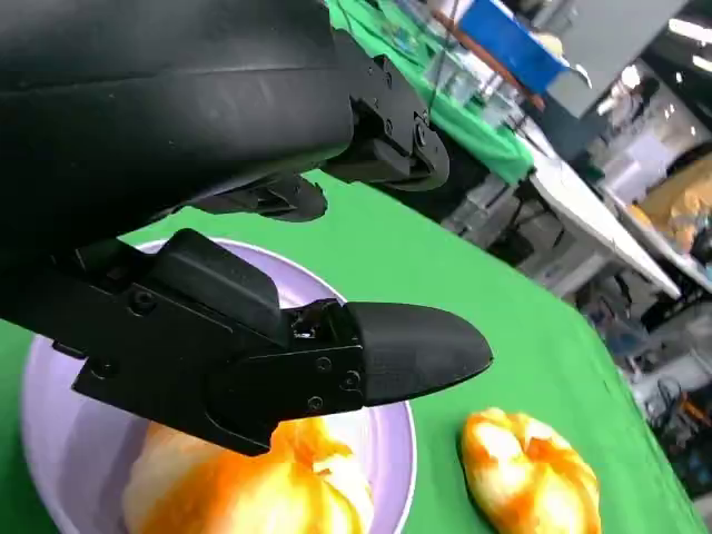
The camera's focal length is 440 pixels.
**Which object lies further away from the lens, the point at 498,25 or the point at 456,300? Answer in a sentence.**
Of the point at 498,25 and the point at 456,300, the more distant from the viewpoint is the point at 498,25.

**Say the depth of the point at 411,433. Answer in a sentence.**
Looking through the camera, the point at 411,433 is about 25.9 centimetres away.

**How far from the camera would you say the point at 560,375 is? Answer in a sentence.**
In camera coordinates, the point at 560,375 has a depth of 49.2 centimetres.

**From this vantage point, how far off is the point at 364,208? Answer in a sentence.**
From where the picture was taken, the point at 364,208 is about 50.2 centimetres away.

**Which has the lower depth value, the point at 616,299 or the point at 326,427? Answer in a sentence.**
Of the point at 616,299 and the point at 326,427, the one in front from the camera's view is the point at 326,427.

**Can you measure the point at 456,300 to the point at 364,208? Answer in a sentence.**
The estimated distance from the point at 364,208 to the point at 456,300 is 14.6 centimetres.

